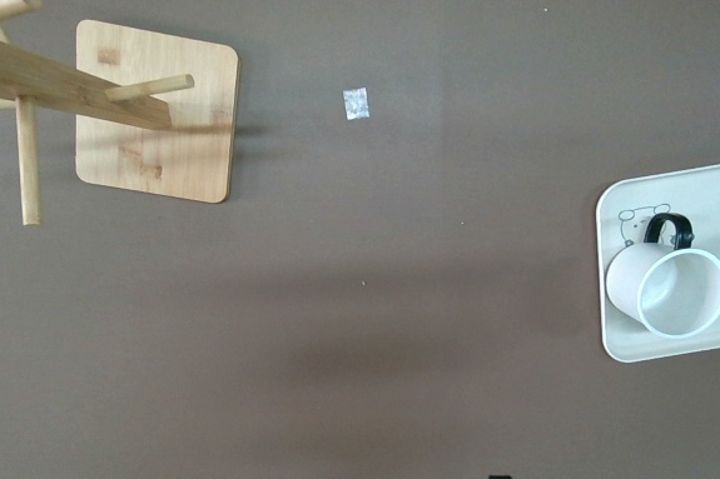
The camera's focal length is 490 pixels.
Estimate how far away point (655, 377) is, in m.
0.60
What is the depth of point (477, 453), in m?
0.62
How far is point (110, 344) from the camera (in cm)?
57.3
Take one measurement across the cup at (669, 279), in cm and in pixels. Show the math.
Actual span ≈ 11.3 cm
Opposite edges: (633, 245), (714, 321)
Span in pixels = sqrt((714 - 633)^2 + (321 - 245)^2) = 111 px
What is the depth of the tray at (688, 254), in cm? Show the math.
Actual span ≈ 21.8 cm
Opposite edges: (684, 172), (693, 352)
Span in pixels = sqrt((693 - 684)^2 + (352 - 172)^2) = 180 px
Distance = focal length * actual span / span in pixels = 490 * 21.8 / 180 = 59.3 cm
